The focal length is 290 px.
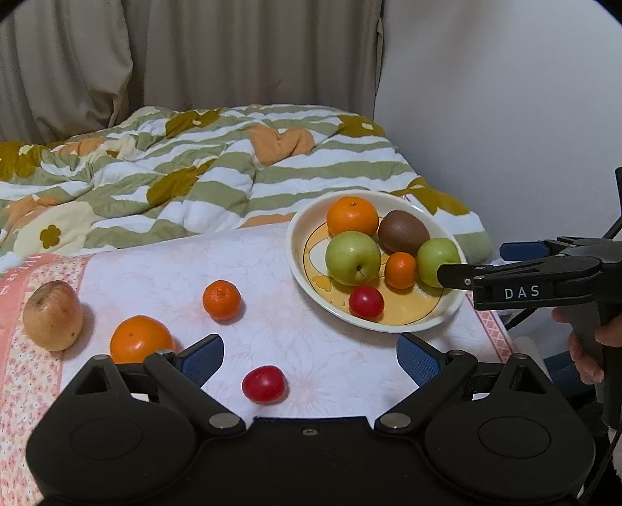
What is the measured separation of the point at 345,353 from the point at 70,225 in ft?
2.458

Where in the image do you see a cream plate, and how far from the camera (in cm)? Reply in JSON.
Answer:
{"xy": [297, 248], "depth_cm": 30.8}

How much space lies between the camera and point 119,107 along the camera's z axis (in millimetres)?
930

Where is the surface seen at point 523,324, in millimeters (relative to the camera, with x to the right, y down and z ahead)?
(615, 155, 666)

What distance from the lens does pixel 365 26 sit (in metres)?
0.955

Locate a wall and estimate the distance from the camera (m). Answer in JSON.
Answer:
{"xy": [505, 116], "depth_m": 0.579}

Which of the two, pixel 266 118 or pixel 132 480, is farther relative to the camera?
pixel 266 118

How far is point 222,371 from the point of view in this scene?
0.236 m

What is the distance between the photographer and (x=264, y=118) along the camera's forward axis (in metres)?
1.008

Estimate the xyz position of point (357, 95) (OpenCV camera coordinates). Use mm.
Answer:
(232, -878, 1257)

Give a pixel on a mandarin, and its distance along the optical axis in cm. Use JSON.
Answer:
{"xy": [222, 300], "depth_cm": 25.2}

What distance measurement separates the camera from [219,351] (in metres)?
0.135

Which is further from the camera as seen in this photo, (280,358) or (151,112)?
(151,112)

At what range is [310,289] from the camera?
257 millimetres

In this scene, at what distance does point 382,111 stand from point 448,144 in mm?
478

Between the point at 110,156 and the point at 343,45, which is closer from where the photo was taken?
the point at 110,156

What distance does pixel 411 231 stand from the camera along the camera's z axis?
1.027 feet

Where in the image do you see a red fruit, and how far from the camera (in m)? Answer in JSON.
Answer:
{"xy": [264, 383], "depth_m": 0.211}

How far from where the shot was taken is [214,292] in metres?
0.253

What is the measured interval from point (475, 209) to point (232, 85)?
1170mm

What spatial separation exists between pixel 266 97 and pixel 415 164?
0.774 meters

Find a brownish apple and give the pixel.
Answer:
(53,315)
